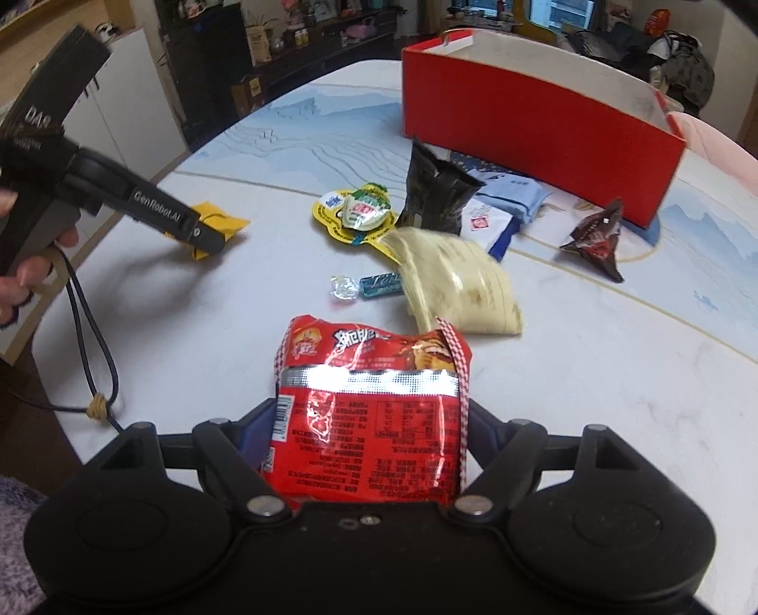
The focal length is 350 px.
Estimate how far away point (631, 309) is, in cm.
22.5
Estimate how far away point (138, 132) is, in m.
1.395
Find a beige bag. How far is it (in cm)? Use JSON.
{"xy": [455, 278], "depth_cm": 18.4}
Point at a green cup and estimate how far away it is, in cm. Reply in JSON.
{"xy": [362, 213], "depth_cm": 25.4}
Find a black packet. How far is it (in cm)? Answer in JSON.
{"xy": [434, 189], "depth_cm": 20.0}
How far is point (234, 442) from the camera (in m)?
0.095
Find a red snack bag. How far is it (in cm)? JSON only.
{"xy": [369, 407], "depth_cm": 12.1}
